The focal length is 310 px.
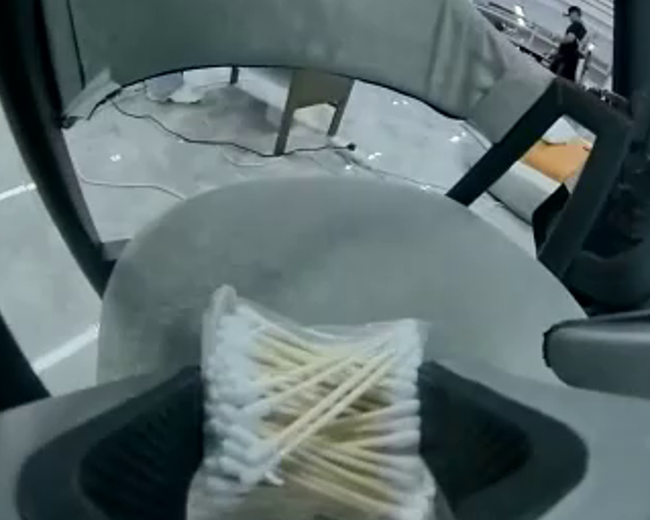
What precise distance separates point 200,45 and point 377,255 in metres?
0.246

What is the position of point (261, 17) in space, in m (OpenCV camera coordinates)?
(-0.062, -0.243, 0.249)

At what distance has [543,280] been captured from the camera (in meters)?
0.310

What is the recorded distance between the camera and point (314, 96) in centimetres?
111.3

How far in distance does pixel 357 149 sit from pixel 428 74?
1124 mm

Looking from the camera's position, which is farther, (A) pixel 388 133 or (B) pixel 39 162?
(A) pixel 388 133

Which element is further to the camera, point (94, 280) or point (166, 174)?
point (166, 174)

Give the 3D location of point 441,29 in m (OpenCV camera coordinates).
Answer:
(0.151, -0.285, 0.311)

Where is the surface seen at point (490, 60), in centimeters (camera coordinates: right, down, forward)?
(20.9, -24.2, 31.0)

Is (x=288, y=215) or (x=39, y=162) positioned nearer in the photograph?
(x=39, y=162)

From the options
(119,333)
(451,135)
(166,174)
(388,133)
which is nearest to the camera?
(119,333)

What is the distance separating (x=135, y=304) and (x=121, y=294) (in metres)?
0.014

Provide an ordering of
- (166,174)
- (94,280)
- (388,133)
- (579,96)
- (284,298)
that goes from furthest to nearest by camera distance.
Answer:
1. (388,133)
2. (166,174)
3. (579,96)
4. (94,280)
5. (284,298)

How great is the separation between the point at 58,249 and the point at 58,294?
13.8 centimetres

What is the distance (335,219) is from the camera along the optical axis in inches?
11.07

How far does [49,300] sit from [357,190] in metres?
0.677

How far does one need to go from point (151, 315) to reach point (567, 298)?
395 millimetres

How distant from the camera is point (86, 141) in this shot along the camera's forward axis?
0.890 meters

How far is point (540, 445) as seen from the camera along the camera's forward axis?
0.148ft

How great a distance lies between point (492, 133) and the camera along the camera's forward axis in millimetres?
355

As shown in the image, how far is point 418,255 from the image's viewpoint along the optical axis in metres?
0.274

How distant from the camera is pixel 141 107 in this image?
3.752 feet

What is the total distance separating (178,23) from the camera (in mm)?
188
